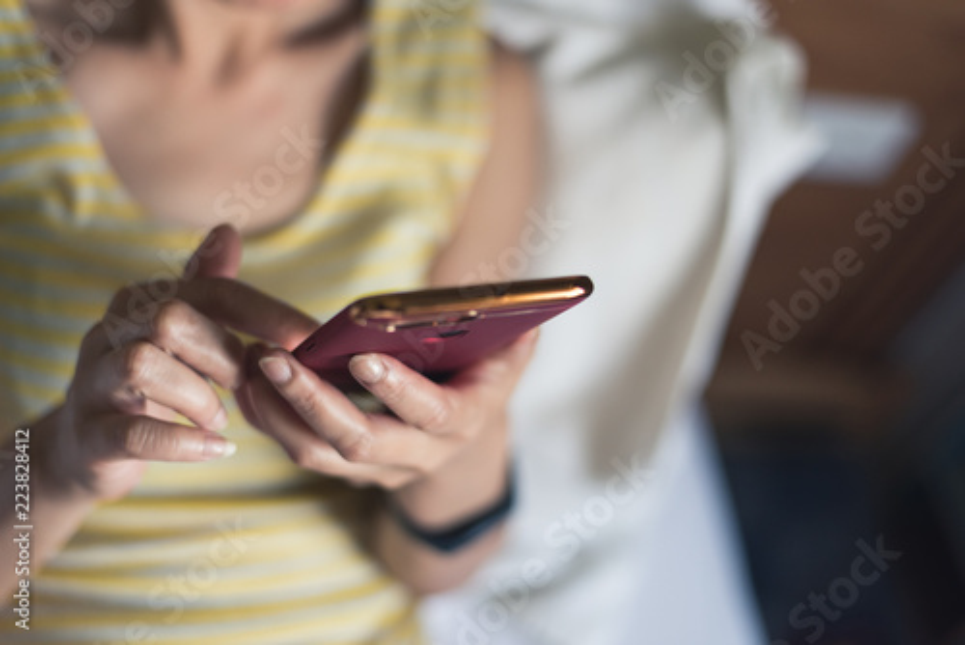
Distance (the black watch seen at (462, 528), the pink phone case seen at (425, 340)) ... 26.4 centimeters
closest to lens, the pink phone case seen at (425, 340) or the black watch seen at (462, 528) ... The pink phone case
